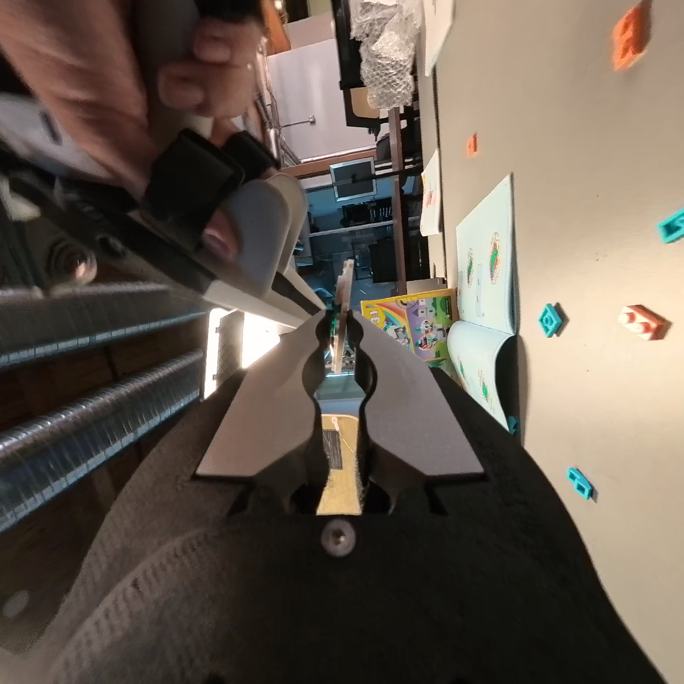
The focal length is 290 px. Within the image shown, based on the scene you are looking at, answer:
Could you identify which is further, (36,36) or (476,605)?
(36,36)

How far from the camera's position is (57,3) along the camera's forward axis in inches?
3.29

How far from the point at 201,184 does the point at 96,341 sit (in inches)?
99.63

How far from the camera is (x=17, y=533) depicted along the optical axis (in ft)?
6.366

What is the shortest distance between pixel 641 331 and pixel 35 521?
3263 millimetres

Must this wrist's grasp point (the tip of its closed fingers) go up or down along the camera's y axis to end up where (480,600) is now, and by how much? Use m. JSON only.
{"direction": "down", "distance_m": 0.054}

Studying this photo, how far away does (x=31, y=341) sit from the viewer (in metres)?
1.634

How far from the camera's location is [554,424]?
19.8 centimetres

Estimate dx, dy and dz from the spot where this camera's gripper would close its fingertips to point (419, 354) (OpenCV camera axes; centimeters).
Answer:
(12.1, 3.4, 29.5)

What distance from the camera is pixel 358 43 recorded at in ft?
5.338

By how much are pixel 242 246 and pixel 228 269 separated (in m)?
0.013

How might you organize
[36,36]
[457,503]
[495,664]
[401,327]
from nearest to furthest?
[495,664]
[457,503]
[36,36]
[401,327]

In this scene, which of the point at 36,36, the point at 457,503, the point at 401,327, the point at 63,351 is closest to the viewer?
the point at 457,503

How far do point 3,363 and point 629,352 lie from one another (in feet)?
7.767

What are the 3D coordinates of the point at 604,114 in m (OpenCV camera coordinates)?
(0.119, -0.104, 0.130)

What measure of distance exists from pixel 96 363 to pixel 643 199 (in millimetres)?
3434

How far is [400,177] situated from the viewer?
86.46 inches

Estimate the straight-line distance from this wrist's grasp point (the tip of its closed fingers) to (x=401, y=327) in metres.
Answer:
0.309

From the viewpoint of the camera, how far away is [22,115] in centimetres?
10.6

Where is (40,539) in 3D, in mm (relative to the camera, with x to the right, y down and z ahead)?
(-2167, 1422, 2062)

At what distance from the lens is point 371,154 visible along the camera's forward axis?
16.170ft

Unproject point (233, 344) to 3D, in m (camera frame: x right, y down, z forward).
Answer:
(-0.221, 0.005, 0.588)

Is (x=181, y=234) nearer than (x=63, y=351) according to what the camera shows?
Yes

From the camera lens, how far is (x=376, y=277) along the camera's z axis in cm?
340.4

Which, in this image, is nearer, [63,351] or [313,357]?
[313,357]

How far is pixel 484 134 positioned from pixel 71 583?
3.536m

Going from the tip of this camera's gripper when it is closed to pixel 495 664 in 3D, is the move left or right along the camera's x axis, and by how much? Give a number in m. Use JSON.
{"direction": "right", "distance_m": 0.020}
